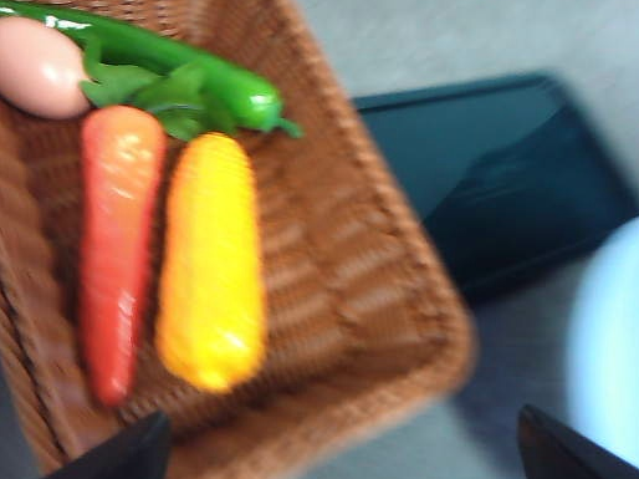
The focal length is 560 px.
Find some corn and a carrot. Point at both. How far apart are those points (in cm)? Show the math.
Corn: pixel (210, 276), depth ≈ 25.8 cm
Carrot: pixel (116, 238), depth ≈ 26.4 cm
Gap across the image ≈ 4.9 cm
Depth gap = 26.4 - 25.8 = 0.6 cm
Distance = √(gap across the image² + depth gap²) = √(4.9² + 0.6²) = 4.9 cm
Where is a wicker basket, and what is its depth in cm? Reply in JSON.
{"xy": [349, 300], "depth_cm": 32.2}
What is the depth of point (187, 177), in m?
0.284
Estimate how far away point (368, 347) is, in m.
0.314
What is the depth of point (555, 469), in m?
0.103
